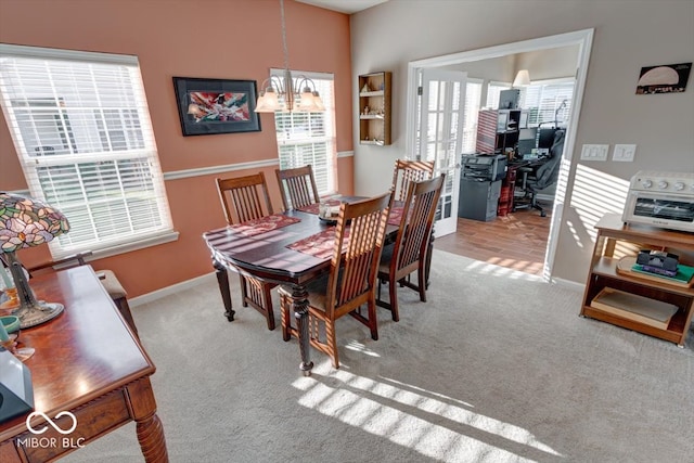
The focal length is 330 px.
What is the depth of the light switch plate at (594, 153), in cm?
259.5
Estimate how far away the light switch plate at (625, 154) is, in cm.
247.1
